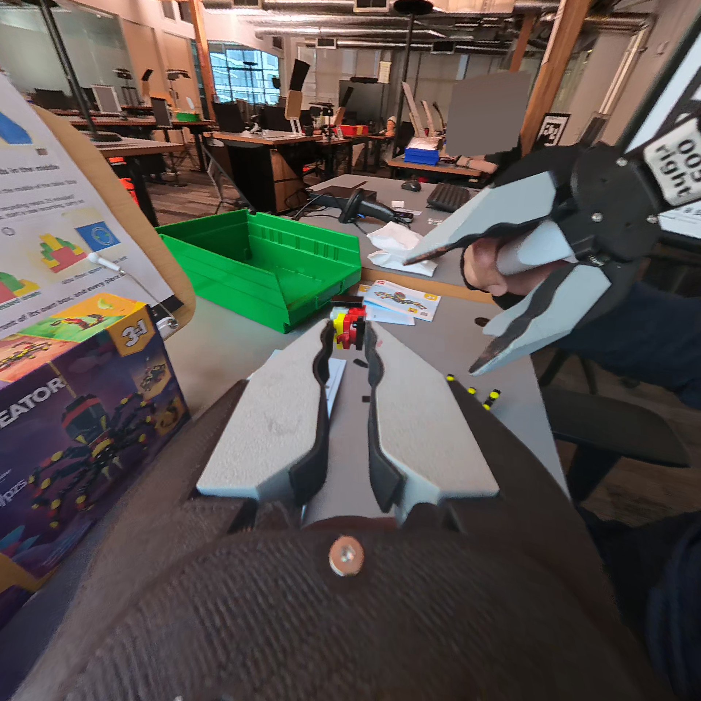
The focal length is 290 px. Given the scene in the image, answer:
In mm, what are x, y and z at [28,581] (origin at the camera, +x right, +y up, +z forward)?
(-208, -149, 190)

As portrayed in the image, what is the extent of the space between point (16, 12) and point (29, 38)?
0.861ft

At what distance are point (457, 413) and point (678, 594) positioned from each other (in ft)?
0.96

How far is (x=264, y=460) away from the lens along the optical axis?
70mm

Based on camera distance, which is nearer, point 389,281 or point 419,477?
point 419,477

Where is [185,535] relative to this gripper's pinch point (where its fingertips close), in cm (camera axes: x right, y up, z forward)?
(-3.1, -5.0, -9.6)

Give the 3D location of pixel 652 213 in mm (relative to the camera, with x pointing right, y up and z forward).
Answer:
(186, 84, 182)

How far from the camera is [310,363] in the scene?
0.333ft

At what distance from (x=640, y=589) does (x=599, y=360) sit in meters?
0.21

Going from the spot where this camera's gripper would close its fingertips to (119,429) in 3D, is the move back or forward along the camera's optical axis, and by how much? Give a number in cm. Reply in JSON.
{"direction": "forward", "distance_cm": 7.8}

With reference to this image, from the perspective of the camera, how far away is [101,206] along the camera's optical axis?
0.30 meters

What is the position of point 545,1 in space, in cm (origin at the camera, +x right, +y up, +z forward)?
(313.0, 560.1, 471.7)

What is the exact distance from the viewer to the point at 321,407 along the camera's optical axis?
85 mm

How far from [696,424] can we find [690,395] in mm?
1586

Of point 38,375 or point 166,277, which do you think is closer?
point 38,375

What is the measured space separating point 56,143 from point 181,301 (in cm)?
17.6

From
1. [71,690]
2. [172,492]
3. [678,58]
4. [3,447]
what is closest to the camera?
[71,690]

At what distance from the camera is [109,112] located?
4097 mm

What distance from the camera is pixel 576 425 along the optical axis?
1.320ft

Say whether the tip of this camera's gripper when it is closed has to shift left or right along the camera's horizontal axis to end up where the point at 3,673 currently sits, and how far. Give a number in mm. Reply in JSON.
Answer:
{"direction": "left", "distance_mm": 198}

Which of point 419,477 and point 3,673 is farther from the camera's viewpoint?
point 3,673

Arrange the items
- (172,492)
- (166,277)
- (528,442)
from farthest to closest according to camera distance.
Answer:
(166,277)
(528,442)
(172,492)

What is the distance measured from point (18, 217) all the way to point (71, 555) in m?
0.27

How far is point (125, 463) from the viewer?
244 mm

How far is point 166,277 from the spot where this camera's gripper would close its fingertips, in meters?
0.31

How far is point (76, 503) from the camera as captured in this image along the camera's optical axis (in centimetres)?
20.9

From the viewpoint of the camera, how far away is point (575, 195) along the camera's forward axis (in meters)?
0.17
